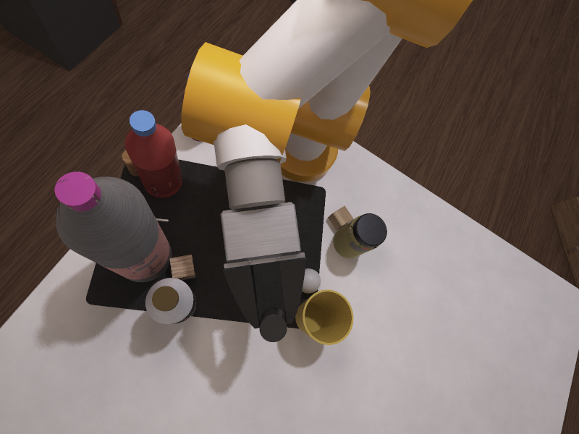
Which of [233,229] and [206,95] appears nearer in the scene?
[206,95]

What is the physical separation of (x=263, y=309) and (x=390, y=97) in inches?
67.79

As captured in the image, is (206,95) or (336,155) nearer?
(206,95)

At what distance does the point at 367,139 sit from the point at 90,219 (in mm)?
1694

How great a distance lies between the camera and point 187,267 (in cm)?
54.9

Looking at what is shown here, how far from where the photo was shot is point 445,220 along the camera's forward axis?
28.42 inches

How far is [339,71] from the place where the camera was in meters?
0.36

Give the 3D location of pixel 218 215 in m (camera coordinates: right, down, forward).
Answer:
(-0.129, -0.003, 0.619)

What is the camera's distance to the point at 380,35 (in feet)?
1.09

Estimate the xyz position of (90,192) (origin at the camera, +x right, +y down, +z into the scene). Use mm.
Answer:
(-165, -20, 283)

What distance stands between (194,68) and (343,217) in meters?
0.38

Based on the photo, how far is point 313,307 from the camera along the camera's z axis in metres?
0.60

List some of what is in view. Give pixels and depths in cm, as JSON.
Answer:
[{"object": "cube", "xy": [340, 218], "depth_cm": 63.8}, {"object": "jar", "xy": [360, 236], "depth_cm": 54.9}, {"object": "cup", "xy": [326, 317], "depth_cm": 59.9}, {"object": "cylinder", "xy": [273, 325], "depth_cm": 38.9}]

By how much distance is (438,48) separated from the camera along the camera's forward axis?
7.063ft

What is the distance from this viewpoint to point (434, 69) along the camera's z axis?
6.869ft

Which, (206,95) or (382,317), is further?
(382,317)

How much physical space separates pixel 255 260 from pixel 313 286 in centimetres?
20.5

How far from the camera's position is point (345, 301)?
0.52 meters
